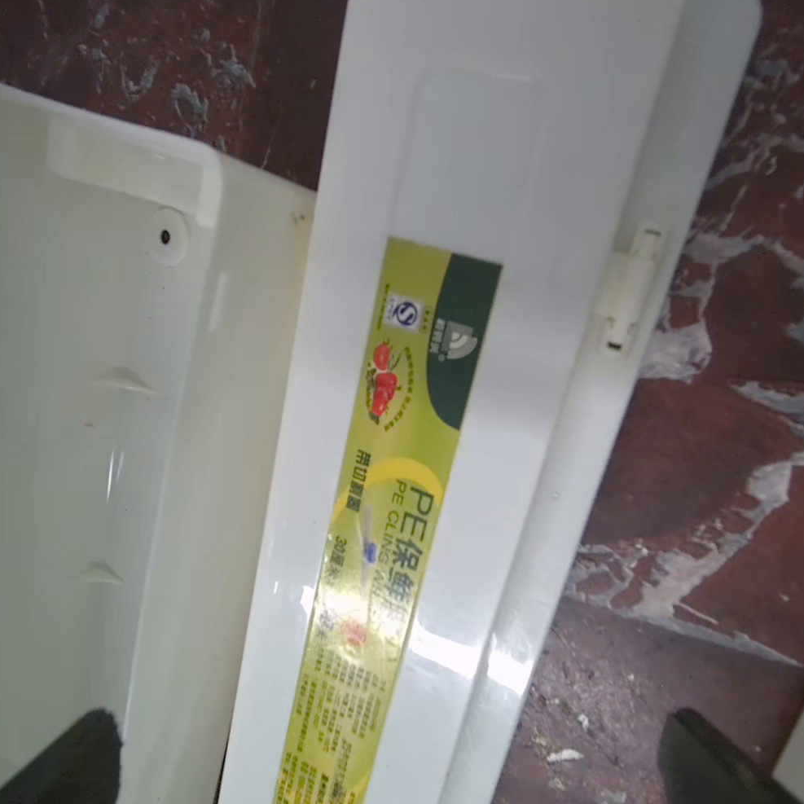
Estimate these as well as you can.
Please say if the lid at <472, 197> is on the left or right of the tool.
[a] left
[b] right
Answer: b
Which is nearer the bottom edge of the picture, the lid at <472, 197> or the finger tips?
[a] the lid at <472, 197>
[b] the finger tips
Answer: b
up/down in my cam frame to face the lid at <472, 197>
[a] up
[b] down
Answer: a
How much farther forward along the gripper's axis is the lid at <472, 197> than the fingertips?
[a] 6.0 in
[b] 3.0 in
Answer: b
